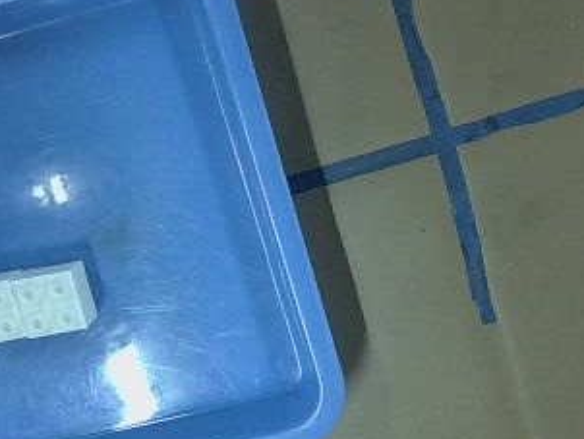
Please tell me the depth of the surface at <372, 111> as seen from the camera.
[A] 45.0 centimetres
[B] 22.0 centimetres
Answer: A
What's the depth of the surface at <211, 188> in this frame?
[A] 30.3 centimetres
[B] 19.6 centimetres
[C] 72.2 centimetres
[D] 46.8 centimetres
Answer: D
Distance of the surface at <538, 294> from the lens?
[A] 46.5 centimetres
[B] 93.9 centimetres
[C] 23.0 centimetres
[D] 11.4 centimetres
Answer: A
i need the depth for the surface at <33, 144>
[A] 29.2 centimetres
[B] 76.2 centimetres
[C] 47.2 centimetres
Answer: C
Depth reading at the surface at <422, 91>?
[A] 95.8 centimetres
[B] 44.5 centimetres
[C] 9.6 centimetres
[D] 20.7 centimetres
Answer: B
